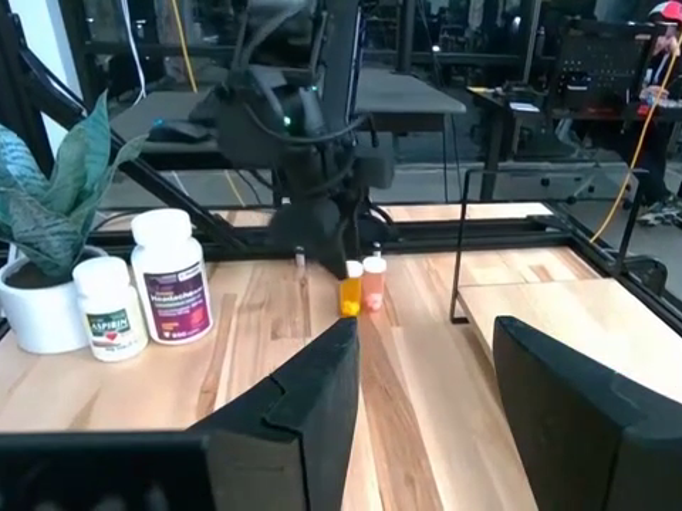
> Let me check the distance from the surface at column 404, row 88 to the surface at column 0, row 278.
Roughly 37.9in
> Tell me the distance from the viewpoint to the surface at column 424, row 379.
Roughly 17.4in
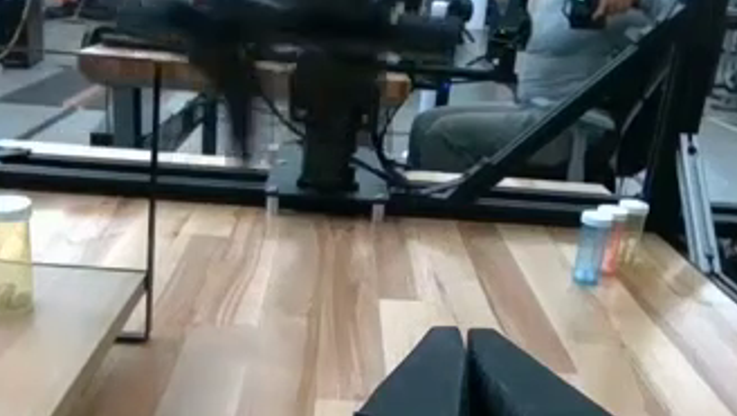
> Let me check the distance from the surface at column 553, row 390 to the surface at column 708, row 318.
Roughly 22.8in
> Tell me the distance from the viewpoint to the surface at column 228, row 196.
Roughly 30.4in
